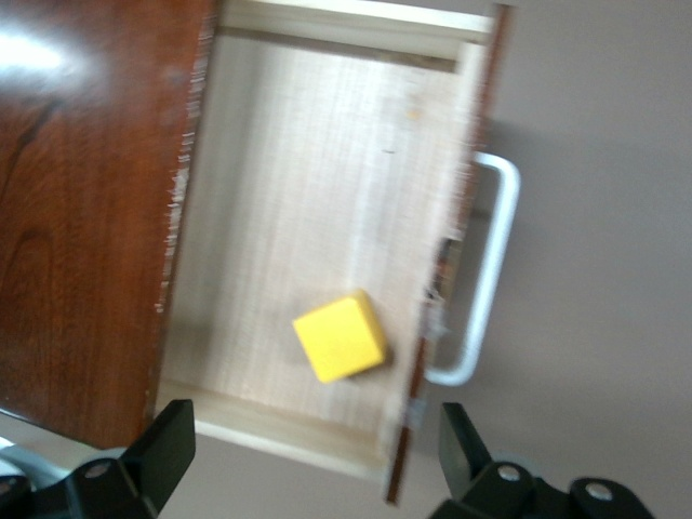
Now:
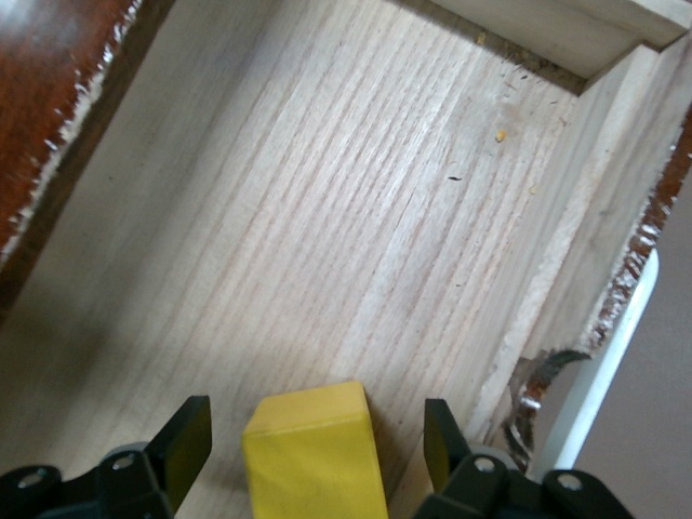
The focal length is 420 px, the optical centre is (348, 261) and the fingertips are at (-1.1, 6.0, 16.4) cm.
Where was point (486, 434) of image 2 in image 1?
[424, 297]
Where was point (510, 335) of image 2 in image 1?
[427, 239]
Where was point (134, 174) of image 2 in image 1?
[208, 201]
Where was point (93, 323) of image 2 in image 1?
[208, 291]
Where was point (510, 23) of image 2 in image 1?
[399, 44]
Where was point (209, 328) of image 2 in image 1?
[269, 277]
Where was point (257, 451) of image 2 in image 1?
[306, 331]
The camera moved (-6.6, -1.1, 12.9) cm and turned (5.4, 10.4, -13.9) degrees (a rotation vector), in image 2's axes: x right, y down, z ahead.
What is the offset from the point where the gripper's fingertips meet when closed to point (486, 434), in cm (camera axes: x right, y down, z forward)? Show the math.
Match in image 1: (424, 297)
Lens distortion: small
With the camera's turn undone = (424, 297) rotated by (-5.4, -10.4, 13.9) degrees = (333, 344)
Shift in x = 333 − 486 = -153 px
Pixels from centre = 333 − 348 = -15 px
Depth = (focal length × move right − pixels from centre × move ahead) / shift = (420 × (-6.6) − (-15) × 12.9) / (-153) = (-2772 − (-193.5)) / (-153) = -2578.5 / (-153) = 16.9 cm
Right of the camera = (x − centre x) × depth / focal length = (486 − 348) × 16.9 / 420 = 5.6 cm
Down from the camera = (y − centre y) × depth / focal length = (434 − 261) × 16.9 / 420 = 7.0 cm
From the fingertips = (right, down, depth) − fingertips = (5.6, 7.0, 16.9) − (-1.1, 6.0, 16.4) = (6.7, 1.0, 0.5) cm
Would the fingertips close on that exact spot? no
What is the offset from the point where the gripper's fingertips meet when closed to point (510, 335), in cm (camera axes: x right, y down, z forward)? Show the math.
Match in image 1: (427, 239)
Lens distortion: small
With the camera's turn undone = (427, 239) rotated by (-5.4, -10.4, 13.9) degrees = (349, 289)
Shift in x = 349 − 510 = -161 px
Pixels from centre = 349 − 348 = 1 px
Depth = (focal length × move right − pixels from centre × move ahead) / shift = (420 × (-6.6) − 1 × 12.9) / (-161) = (-2772 − 12.9) / (-161) = -2784.9 / (-161) = 17.3 cm
Right of the camera = (x − centre x) × depth / focal length = (510 − 348) × 17.3 / 420 = 6.7 cm
Down from the camera = (y − centre y) × depth / focal length = (335 − 261) × 17.3 / 420 = 3.0 cm
From the fingertips = (right, down, depth) − fingertips = (6.7, 3.0, 17.3) − (-1.1, 6.0, 16.4) = (7.8, -3.0, 0.9) cm
Would the fingertips close on that exact spot? no
